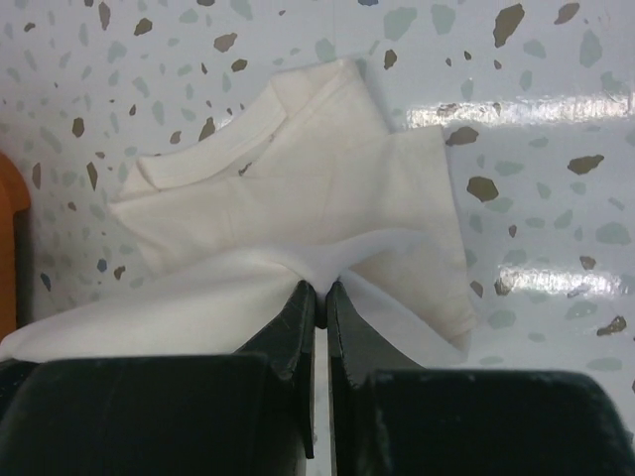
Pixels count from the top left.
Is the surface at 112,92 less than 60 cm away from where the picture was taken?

Yep

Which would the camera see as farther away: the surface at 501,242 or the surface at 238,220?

The surface at 238,220

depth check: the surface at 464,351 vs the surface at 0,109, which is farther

The surface at 0,109

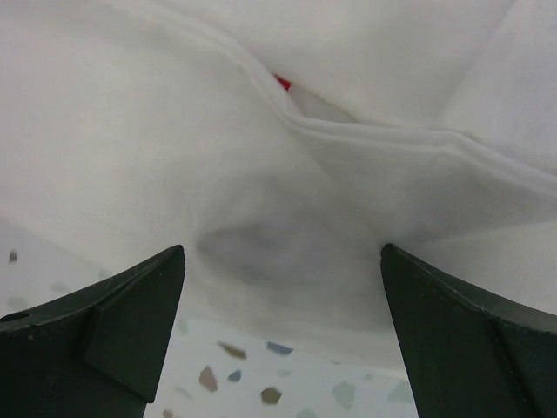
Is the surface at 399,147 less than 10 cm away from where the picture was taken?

Nope

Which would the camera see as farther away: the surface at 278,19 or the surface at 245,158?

The surface at 245,158

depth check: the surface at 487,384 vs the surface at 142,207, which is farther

The surface at 142,207

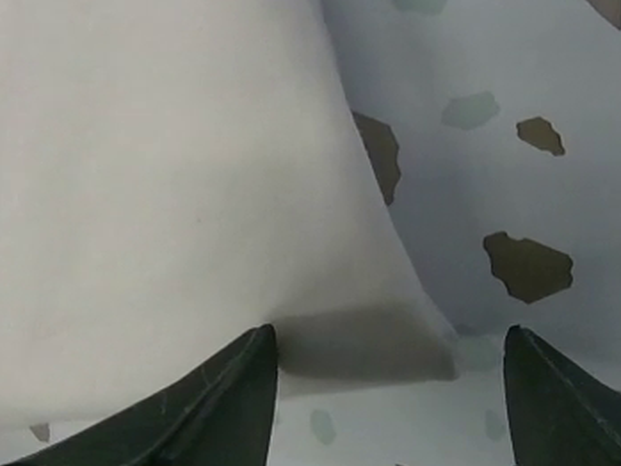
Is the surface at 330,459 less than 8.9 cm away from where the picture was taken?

Nope

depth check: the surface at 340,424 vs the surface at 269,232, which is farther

The surface at 340,424

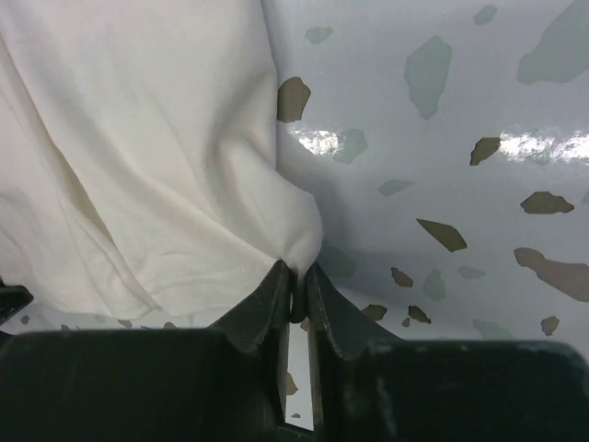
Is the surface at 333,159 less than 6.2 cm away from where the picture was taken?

Nope

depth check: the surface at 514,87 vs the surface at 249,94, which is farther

The surface at 249,94

